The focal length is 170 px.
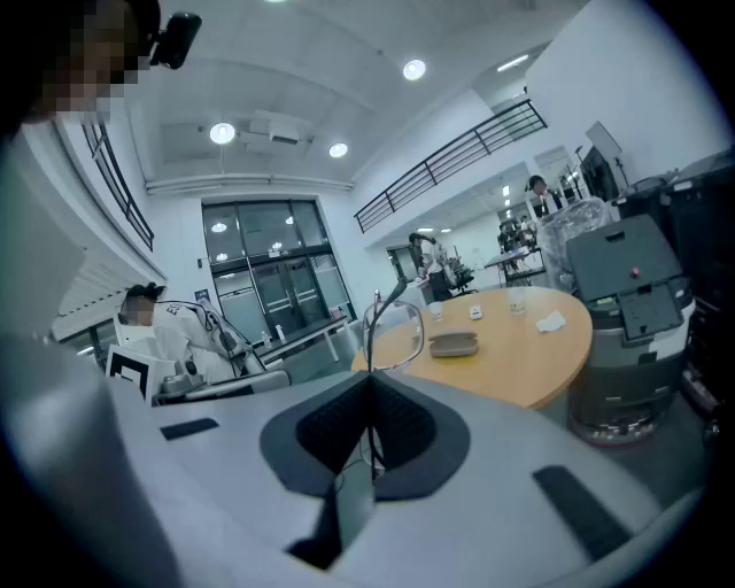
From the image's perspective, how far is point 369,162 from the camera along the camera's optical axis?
15.417ft

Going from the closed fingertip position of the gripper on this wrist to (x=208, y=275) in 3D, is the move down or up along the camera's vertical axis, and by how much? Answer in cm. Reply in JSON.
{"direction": "up", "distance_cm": 30.0}

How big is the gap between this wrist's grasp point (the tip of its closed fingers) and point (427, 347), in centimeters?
59.7

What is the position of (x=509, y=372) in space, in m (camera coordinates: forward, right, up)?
(0.323, 0.335, -0.207)

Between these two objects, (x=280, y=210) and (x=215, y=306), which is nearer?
(x=215, y=306)

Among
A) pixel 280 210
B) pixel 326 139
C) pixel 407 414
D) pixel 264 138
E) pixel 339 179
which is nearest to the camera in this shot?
pixel 407 414

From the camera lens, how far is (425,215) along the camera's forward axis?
431.7cm

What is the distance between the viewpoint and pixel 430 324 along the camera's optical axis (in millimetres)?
848

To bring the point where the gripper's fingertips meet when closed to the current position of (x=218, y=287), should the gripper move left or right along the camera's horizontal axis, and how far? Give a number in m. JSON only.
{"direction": "left", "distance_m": 3.497}

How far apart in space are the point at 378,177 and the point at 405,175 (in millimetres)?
1014

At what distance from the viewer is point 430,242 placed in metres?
2.687

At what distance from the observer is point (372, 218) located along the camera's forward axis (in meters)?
5.390

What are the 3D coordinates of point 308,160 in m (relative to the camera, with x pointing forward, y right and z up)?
(4.038, -1.694, 3.503)

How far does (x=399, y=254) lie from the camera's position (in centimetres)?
661.3

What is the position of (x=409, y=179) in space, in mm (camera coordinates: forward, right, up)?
(4087, 1053, 2812)

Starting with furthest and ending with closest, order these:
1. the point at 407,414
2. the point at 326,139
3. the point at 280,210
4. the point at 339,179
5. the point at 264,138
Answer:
the point at 339,179 > the point at 280,210 > the point at 326,139 > the point at 264,138 > the point at 407,414

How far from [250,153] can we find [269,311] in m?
3.948

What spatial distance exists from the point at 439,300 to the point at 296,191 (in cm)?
483.4

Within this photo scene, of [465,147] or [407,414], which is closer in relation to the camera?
[407,414]

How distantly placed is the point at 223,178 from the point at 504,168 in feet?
20.399

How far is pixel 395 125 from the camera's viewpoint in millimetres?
3538

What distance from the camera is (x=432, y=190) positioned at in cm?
380.9

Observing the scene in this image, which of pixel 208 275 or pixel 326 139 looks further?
pixel 326 139

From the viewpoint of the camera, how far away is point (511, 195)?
141.03 inches

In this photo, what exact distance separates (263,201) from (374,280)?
165.15 inches

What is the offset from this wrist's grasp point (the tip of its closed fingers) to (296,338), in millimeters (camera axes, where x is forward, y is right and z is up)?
(1692, -799, -524)

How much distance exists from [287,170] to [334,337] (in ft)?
15.594
